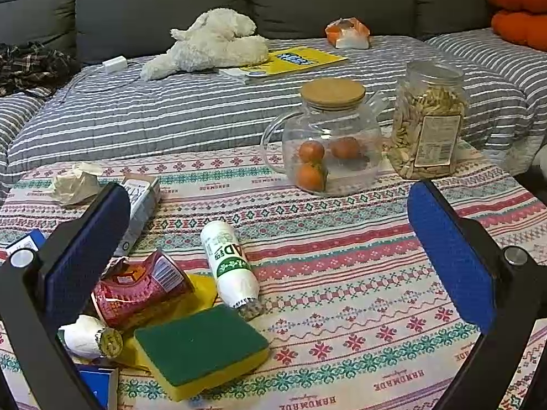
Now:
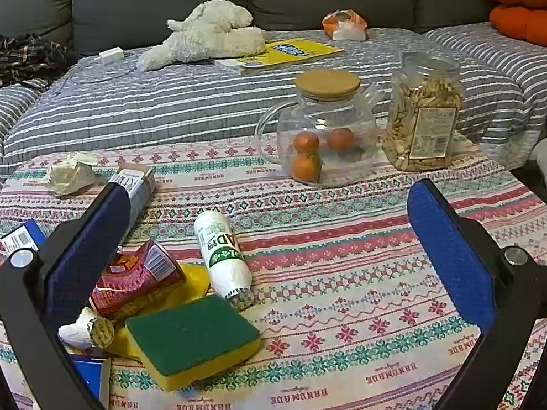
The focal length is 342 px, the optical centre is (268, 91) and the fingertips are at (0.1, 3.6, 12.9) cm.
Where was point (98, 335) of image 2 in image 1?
[107, 345]
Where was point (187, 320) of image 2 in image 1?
[195, 330]
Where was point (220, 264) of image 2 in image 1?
[227, 275]
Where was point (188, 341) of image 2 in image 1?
[196, 351]
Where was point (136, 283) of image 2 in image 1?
[144, 294]
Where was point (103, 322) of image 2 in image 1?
[111, 333]
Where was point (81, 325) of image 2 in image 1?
[88, 334]
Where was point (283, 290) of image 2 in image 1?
[291, 300]
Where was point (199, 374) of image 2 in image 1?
[208, 383]
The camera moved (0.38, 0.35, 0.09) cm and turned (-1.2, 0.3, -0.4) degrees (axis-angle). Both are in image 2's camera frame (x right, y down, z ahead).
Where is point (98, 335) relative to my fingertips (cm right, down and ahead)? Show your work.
Same point in image 1: (107, 345)
Lens distortion: too large to triangulate
Depth by eye ≈ 17.9 cm
Right of the camera ≈ -12.5 cm
Down from the camera ≈ 17.9 cm
From the fingertips = (right, down, depth) − fingertips = (-12.5, 17.9, 17.9) − (0.1, 3.6, 12.9) = (-12.6, 14.3, 5.0) cm
Would the fingertips close on that exact spot? no
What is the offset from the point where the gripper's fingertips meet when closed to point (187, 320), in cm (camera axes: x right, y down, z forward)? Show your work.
Same point in image 1: (195, 330)
Lens distortion: too large to triangulate
Depth by eye ≈ 20.4 cm
Right of the camera ≈ -5.9 cm
Down from the camera ≈ 16.8 cm
From the fingertips = (right, down, depth) − fingertips = (-5.9, 16.8, 20.4) − (0.1, 3.6, 12.9) = (-6.0, 13.2, 7.5) cm
Would the fingertips close on that exact spot? no
